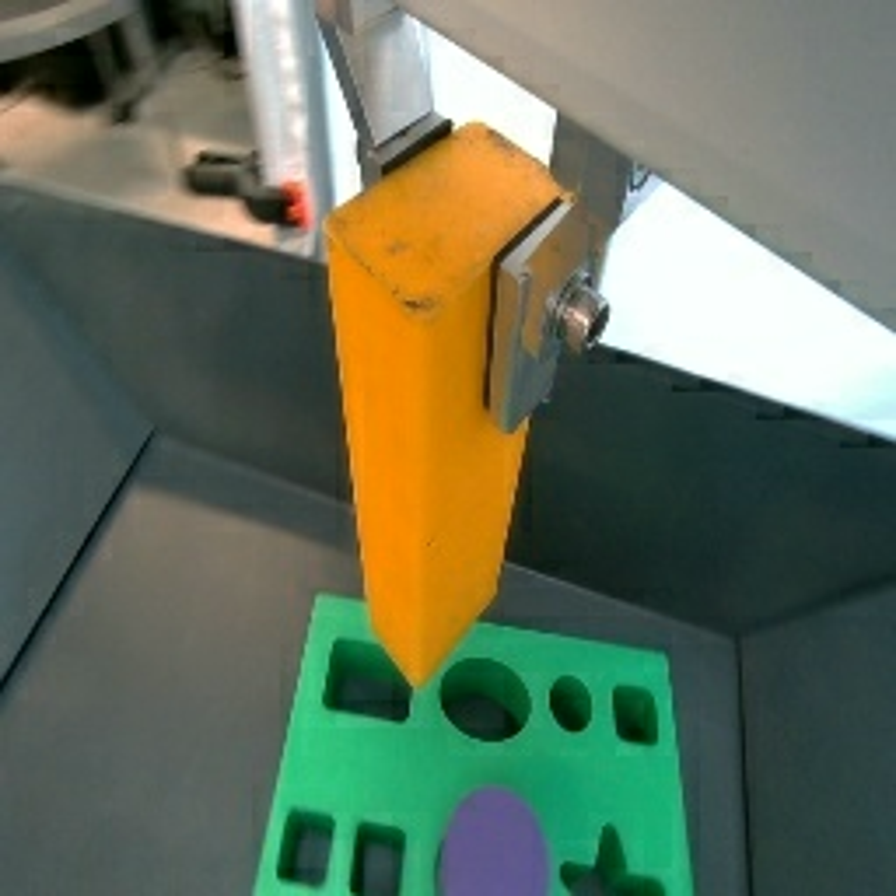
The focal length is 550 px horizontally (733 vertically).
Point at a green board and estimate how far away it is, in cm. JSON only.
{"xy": [376, 771], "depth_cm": 31.0}
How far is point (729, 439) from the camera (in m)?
0.343
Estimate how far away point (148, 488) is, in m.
0.449
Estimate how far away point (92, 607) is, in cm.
39.8
